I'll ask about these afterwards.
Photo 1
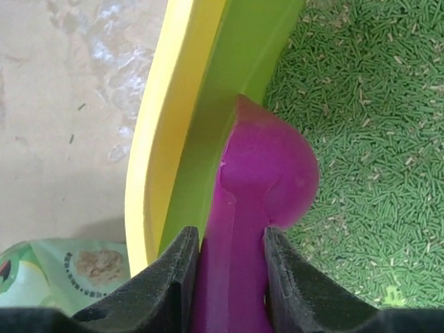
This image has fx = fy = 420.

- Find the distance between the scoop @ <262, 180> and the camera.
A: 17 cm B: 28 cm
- A
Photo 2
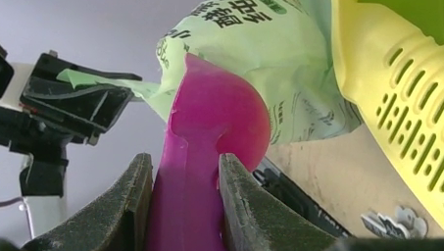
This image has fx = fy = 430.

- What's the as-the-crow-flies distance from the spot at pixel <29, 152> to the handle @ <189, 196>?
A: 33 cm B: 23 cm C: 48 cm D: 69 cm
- C
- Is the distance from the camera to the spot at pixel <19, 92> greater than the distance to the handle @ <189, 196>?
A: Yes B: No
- A
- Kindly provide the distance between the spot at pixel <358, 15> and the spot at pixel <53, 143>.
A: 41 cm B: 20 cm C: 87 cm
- A
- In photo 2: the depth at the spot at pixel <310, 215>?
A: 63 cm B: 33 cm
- A
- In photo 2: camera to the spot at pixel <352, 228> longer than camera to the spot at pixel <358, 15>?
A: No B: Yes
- B
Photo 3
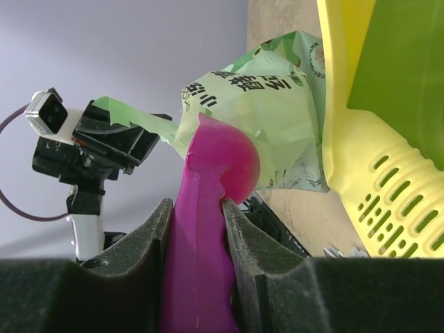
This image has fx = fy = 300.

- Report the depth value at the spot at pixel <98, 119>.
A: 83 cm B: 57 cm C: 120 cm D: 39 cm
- D
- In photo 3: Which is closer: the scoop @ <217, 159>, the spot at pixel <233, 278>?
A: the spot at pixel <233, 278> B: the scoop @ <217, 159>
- A
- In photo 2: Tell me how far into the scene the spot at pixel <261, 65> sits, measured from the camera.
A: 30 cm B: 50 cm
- A
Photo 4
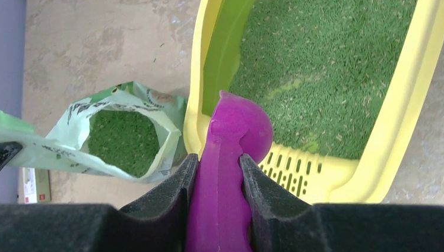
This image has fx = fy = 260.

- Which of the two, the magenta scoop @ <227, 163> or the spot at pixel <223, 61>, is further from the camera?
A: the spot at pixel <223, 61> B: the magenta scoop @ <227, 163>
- A
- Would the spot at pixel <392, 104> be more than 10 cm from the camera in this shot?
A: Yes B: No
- A
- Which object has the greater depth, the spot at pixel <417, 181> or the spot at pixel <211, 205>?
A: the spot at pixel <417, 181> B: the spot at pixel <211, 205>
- A
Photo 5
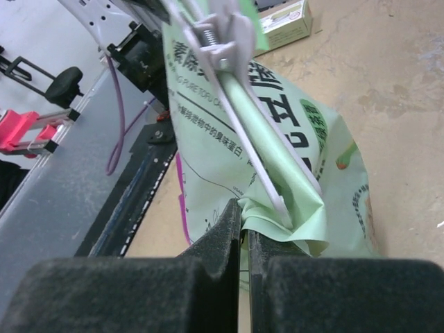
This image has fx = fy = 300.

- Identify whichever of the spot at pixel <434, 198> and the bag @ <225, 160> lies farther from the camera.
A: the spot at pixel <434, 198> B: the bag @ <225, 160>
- A
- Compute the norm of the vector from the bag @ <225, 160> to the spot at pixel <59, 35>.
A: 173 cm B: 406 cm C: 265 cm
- C
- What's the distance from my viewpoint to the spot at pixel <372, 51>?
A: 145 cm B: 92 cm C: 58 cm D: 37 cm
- D
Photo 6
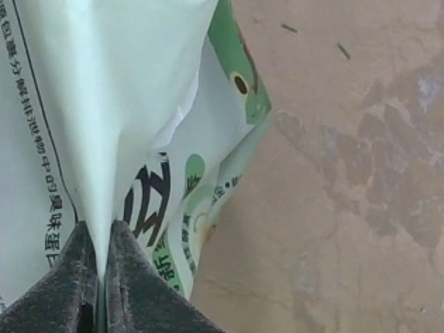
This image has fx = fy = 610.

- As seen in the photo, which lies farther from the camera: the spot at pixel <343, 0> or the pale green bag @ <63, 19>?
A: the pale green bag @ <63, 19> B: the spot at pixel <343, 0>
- B
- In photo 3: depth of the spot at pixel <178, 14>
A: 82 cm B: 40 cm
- A
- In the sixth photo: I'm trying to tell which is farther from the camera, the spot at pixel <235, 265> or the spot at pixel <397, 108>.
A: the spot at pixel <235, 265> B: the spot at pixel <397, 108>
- B
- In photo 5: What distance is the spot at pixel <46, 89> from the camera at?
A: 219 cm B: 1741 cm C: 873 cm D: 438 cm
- A
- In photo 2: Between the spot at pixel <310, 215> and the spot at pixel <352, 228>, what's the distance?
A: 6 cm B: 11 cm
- B
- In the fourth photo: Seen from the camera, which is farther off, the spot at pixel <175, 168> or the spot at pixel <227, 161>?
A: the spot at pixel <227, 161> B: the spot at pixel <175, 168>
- B
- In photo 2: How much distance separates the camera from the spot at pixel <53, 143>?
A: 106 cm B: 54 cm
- B
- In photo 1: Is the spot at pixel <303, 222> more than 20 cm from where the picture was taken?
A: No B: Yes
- B
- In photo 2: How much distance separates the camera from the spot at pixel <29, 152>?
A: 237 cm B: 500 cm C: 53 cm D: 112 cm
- C
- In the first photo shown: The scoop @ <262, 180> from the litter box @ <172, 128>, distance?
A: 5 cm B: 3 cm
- A
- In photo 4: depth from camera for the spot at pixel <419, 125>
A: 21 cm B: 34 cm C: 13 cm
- B
